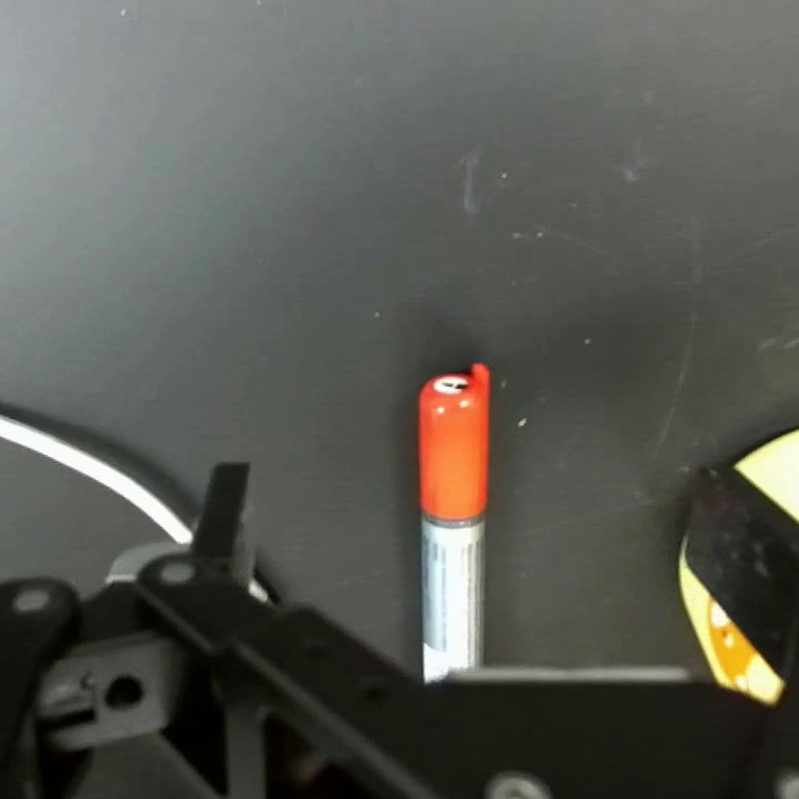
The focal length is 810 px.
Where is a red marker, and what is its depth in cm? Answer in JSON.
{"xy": [455, 392], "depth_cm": 21.1}
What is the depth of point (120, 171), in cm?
20.2
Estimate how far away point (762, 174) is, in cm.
19.3
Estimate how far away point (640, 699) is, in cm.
9.3
